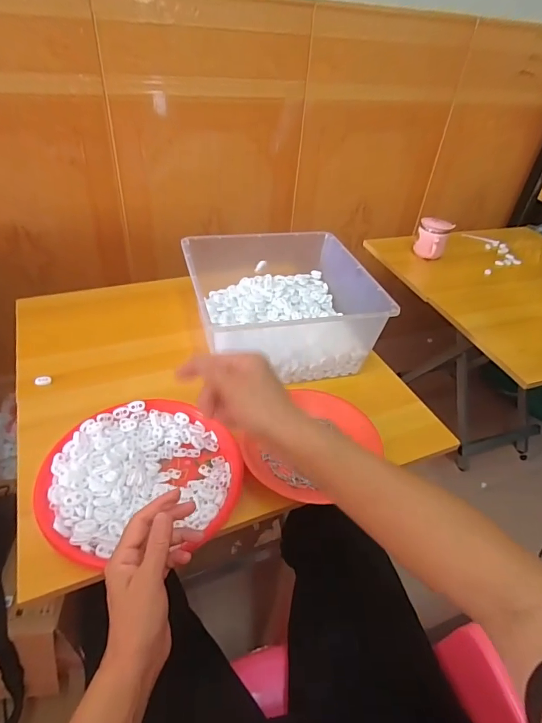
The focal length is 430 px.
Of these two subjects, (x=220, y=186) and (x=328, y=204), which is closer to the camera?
(x=220, y=186)

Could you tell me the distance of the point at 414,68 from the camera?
101.9 cm

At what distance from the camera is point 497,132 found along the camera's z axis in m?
1.184

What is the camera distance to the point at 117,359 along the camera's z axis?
733 mm

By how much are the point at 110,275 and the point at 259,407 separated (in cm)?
84.1

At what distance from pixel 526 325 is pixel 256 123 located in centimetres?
94.0

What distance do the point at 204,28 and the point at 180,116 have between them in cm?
15.8

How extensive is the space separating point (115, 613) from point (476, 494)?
1.080 metres

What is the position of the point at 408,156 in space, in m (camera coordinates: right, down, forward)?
(0.374, -0.557, 1.156)

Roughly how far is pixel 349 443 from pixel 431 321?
96.7cm

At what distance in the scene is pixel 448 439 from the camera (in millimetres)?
657

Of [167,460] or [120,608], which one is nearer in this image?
[120,608]

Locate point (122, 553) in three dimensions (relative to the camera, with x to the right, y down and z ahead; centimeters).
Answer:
(-13.4, 17.2, 38.1)

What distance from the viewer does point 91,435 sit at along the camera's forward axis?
560 millimetres

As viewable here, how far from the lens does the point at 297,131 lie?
99.7cm

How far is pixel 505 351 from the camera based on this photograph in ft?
4.299

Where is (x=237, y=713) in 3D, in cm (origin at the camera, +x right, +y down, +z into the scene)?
(-4.2, 43.9, 53.1)

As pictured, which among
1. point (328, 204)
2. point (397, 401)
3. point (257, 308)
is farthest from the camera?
point (328, 204)

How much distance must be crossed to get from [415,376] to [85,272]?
95.8 cm

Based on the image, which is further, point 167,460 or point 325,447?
point 167,460

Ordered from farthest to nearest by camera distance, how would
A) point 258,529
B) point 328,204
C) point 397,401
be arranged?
point 328,204 > point 258,529 > point 397,401

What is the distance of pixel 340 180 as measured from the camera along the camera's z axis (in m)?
1.144

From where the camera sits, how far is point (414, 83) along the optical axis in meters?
1.042
